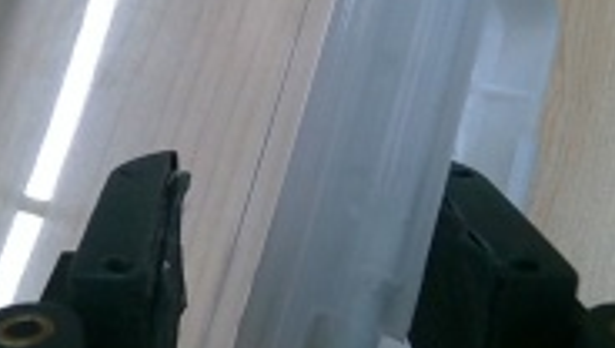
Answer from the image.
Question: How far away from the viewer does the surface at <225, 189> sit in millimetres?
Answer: About 172mm from the camera.

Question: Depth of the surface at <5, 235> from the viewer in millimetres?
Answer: Roughly 162mm from the viewpoint.

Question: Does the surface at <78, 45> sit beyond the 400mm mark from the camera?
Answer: No.

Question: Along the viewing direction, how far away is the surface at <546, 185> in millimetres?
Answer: It's roughly 183mm from the lens.

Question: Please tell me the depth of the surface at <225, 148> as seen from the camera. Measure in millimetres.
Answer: It's about 173mm away.

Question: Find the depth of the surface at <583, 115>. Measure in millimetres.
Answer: The depth is 187mm.

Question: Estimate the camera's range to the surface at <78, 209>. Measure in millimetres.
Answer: The depth is 166mm.

